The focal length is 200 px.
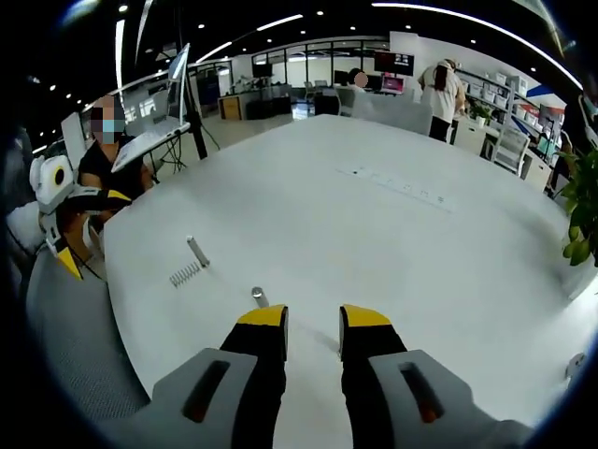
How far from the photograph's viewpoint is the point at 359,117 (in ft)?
3.274

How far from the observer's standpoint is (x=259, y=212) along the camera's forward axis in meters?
0.363

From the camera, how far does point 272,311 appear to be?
3.74 inches

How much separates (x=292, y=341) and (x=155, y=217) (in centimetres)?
41.6

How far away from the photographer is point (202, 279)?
0.253 metres

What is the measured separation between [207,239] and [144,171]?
1.028m

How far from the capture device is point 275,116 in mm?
4600

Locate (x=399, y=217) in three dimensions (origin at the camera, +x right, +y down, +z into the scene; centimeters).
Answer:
(17.3, -0.8, 33.7)

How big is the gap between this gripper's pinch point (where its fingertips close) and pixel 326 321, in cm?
9.9

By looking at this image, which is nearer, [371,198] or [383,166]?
[371,198]

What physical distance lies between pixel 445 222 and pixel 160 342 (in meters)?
0.515

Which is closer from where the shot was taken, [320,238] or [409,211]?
[320,238]

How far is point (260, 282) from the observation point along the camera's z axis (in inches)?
9.88

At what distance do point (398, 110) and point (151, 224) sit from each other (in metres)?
1.152

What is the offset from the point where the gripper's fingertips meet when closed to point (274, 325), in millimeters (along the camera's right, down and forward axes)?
(-19, -13, -43)

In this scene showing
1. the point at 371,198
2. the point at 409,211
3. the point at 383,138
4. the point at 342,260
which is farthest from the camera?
the point at 383,138

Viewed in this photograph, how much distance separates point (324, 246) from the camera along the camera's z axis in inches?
11.62

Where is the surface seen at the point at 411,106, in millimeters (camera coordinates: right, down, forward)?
(556, -607, 803)

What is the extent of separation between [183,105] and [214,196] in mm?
286

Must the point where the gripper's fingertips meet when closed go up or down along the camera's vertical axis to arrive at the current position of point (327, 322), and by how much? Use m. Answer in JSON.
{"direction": "down", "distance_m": 0.053}

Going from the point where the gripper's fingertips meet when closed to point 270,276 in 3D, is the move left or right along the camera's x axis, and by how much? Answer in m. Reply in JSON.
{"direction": "left", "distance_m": 0.052}

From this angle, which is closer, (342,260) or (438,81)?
(342,260)

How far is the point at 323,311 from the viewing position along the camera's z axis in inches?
8.54

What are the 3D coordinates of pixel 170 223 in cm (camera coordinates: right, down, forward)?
(-29.1, 0.3, 35.5)

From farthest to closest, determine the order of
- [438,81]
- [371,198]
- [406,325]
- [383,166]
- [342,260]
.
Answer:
[438,81]
[383,166]
[371,198]
[342,260]
[406,325]

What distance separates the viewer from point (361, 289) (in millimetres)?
236

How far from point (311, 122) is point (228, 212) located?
0.747 meters
